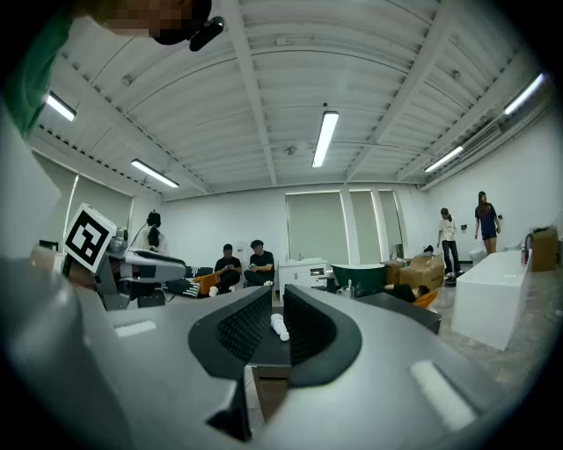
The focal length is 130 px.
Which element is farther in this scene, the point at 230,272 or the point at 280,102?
the point at 230,272

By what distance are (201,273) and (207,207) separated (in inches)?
71.22

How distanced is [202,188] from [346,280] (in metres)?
3.92

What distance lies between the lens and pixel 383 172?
2.95 meters

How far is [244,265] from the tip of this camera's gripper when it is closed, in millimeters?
3166

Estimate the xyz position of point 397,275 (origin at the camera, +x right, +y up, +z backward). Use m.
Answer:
(2.385, -1.106, -2.034)

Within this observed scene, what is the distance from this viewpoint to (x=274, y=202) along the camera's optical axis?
3.40 meters

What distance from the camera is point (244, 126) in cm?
167.2

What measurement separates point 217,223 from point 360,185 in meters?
4.04

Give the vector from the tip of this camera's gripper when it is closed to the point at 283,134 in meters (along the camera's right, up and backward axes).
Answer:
(0.096, 1.409, -1.795)

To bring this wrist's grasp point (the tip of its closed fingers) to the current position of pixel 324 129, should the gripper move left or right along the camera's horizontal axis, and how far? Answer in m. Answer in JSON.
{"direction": "right", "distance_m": 0.594}

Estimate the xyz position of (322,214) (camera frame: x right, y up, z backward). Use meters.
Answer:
(1.132, 0.166, -3.309)

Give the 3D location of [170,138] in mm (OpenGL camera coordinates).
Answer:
(-1724, 1315, -1582)

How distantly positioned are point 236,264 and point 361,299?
2.39m

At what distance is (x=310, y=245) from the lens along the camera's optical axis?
3174mm

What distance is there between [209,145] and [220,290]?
2453 millimetres

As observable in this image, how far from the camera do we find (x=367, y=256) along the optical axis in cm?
297.9

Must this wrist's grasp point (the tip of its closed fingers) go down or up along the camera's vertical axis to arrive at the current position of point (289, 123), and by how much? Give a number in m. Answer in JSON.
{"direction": "up", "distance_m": 1.461}

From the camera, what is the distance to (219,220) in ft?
11.15

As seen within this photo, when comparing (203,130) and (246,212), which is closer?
(203,130)

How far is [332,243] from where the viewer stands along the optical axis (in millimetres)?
3131

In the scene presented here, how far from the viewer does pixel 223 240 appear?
3.28 meters

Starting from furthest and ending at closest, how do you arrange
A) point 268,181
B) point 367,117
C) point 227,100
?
1. point 268,181
2. point 367,117
3. point 227,100

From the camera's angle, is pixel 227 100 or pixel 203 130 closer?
pixel 227 100

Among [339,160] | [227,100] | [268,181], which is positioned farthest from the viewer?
[268,181]

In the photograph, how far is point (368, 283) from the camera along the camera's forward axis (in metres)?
2.22

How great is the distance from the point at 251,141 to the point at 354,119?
1663 millimetres
